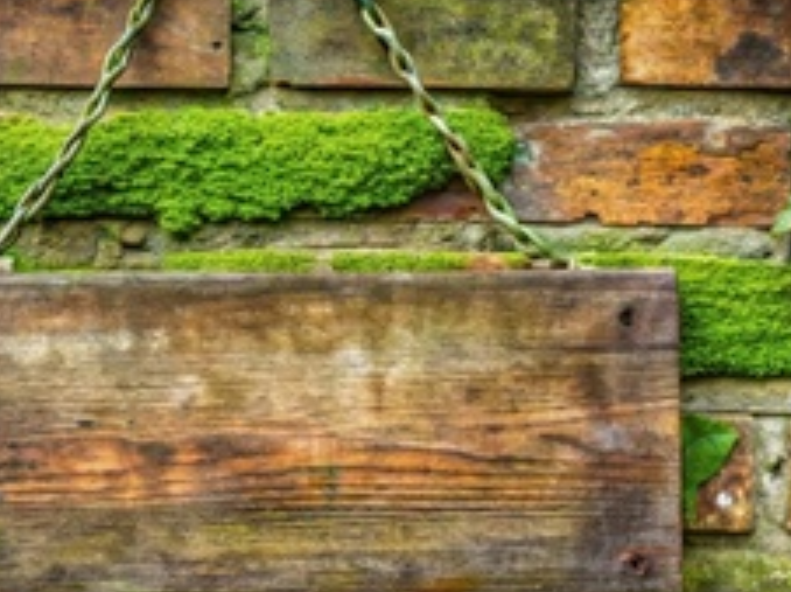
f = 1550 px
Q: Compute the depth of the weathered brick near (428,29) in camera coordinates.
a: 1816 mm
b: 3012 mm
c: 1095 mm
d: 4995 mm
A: c
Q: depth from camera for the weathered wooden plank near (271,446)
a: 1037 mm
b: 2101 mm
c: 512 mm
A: a
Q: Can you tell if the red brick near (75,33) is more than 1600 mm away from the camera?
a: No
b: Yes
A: a
